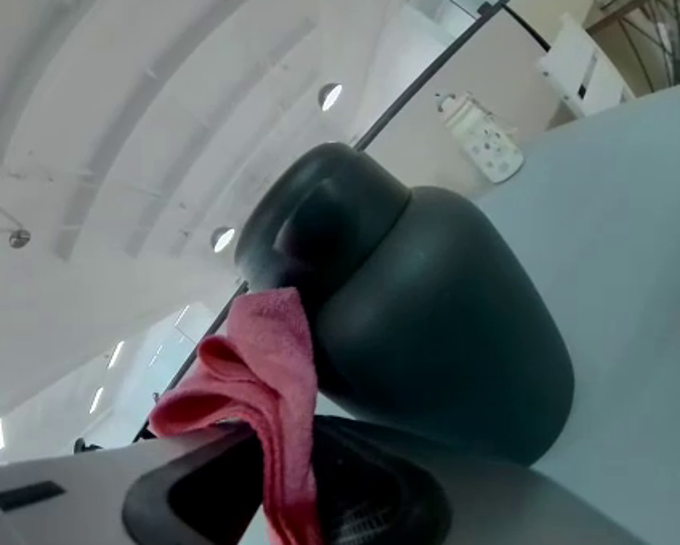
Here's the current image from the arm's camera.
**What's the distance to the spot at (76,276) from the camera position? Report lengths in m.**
2.133m.

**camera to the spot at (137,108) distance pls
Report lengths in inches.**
79.2in.

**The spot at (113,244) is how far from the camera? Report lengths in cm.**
293.6cm.

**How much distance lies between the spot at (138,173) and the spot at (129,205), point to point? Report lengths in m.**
0.558m.

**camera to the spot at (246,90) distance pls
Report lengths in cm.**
348.5cm.

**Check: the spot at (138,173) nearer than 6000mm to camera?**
Yep.

